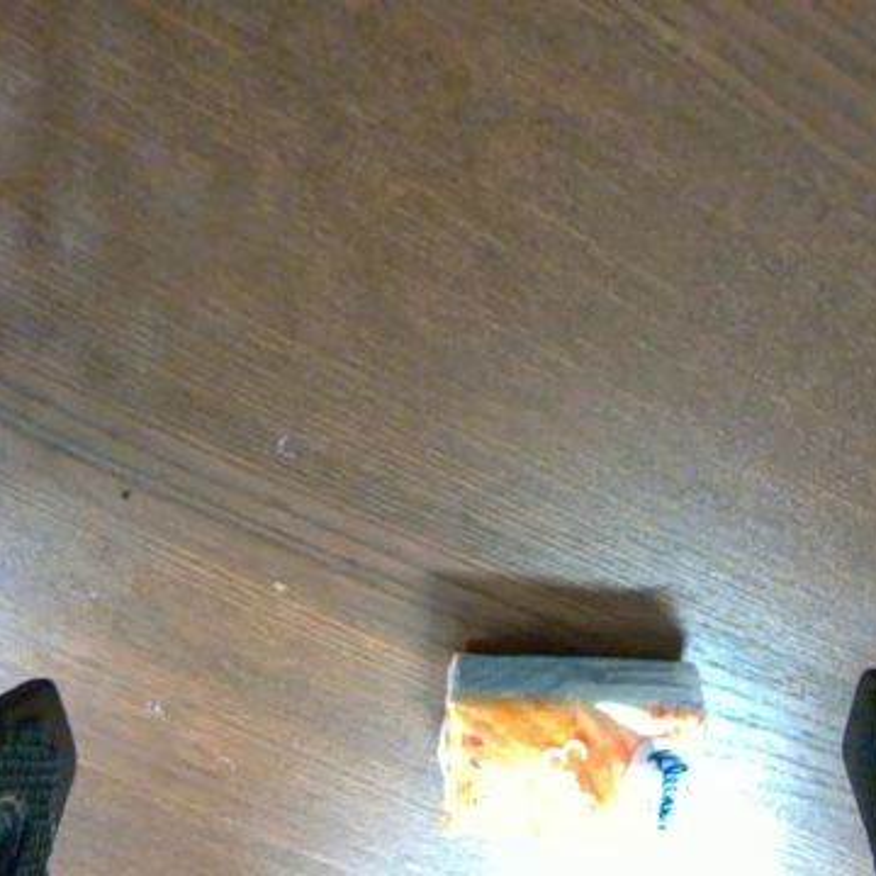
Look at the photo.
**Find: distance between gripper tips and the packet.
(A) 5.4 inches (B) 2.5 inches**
A

